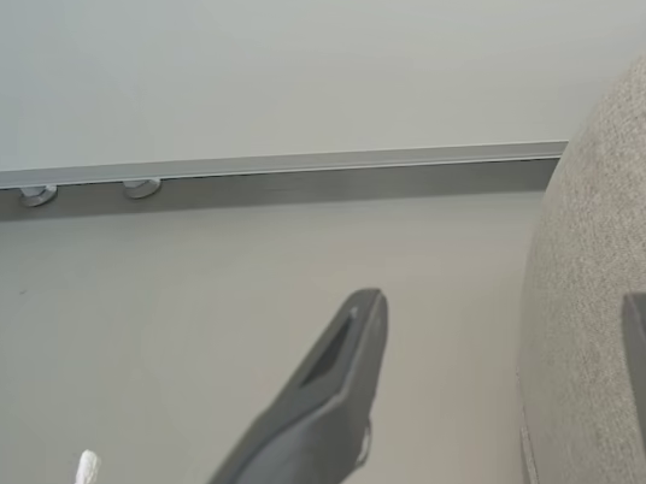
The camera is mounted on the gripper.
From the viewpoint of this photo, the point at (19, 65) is 57 centimeters away.
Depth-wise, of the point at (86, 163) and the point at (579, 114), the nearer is the point at (579, 114).
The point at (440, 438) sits 45 centimeters from the camera.
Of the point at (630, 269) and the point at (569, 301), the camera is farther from the point at (569, 301).
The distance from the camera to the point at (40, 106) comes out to 60 centimeters.
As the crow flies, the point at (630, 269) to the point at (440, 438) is 32 centimeters.
